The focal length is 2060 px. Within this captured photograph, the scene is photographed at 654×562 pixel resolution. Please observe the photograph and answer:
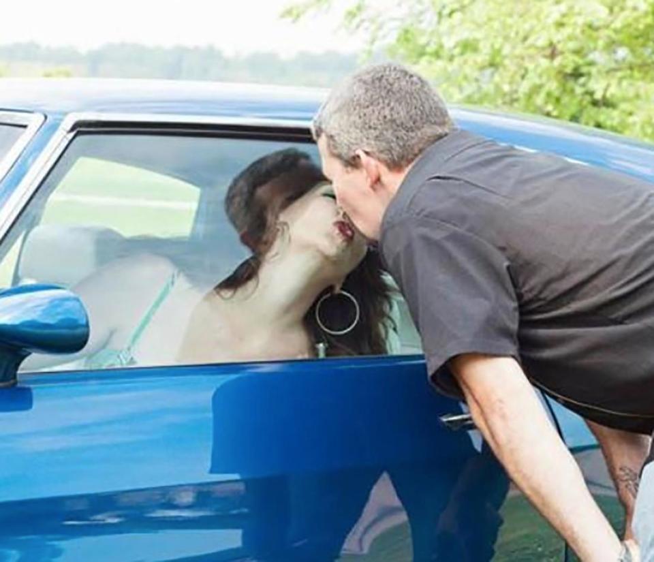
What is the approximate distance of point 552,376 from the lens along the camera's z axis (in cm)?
359

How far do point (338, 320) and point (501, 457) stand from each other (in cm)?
97

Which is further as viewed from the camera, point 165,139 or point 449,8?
point 449,8

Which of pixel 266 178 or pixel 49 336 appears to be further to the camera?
pixel 266 178

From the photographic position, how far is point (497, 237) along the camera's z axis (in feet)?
11.1

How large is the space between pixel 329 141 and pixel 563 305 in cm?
57

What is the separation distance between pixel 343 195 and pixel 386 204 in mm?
105

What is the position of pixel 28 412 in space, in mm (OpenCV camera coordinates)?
(-514, 227, 3547)

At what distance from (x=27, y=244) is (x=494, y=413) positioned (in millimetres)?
1022

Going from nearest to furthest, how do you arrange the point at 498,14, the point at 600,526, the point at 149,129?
the point at 600,526, the point at 149,129, the point at 498,14

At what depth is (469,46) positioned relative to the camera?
12943 millimetres

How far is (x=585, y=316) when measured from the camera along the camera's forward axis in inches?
136

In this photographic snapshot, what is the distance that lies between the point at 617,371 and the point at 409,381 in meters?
0.69

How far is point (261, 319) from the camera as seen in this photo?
13.8 feet

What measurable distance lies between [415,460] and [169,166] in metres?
0.78

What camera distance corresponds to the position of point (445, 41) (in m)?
12.9

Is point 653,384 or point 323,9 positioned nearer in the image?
point 653,384

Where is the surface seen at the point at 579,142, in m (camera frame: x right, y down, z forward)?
(0.58, -0.32, 4.71)

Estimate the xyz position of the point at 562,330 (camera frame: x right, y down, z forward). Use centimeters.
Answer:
(40, 8, 348)

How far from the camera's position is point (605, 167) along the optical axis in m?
4.60

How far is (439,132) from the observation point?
12.1 feet

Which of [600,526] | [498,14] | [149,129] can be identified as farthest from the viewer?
[498,14]

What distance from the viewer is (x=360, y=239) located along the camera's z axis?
4311 mm
